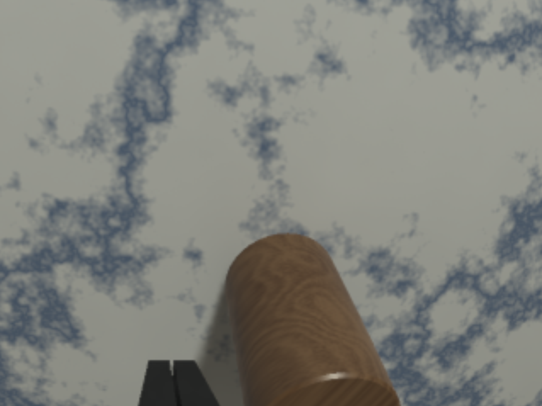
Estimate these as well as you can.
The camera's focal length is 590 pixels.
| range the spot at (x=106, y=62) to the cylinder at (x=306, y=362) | 10.6 cm. |
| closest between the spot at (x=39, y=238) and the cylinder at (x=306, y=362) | The cylinder at (x=306, y=362). |
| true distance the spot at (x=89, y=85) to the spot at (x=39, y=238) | 5.8 cm. |
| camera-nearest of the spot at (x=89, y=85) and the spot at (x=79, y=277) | The spot at (x=89, y=85). |
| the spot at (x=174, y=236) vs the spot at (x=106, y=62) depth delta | 2.8 cm. |
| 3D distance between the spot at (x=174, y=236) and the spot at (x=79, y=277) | 3.8 cm. |
